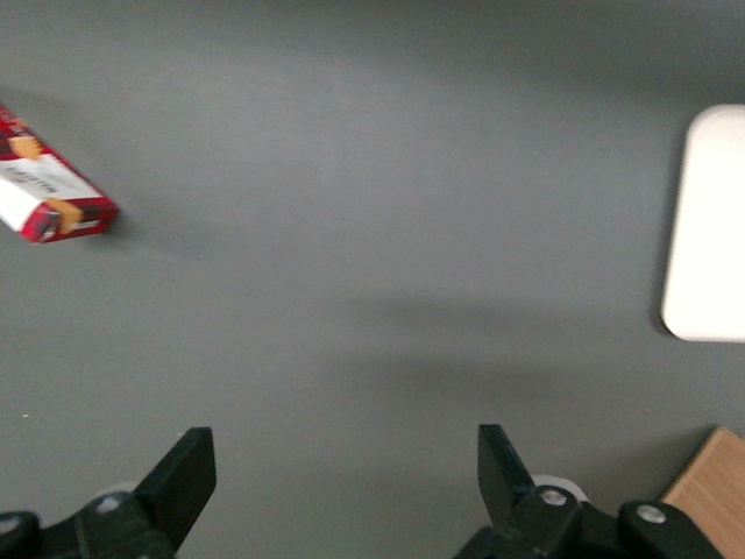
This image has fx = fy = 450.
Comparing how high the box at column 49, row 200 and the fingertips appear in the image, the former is higher.
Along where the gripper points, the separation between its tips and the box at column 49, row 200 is 11.9in.
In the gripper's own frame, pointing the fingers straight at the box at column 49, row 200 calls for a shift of 12.2in left and 3.5in up.
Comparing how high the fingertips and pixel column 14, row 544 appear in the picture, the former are higher.
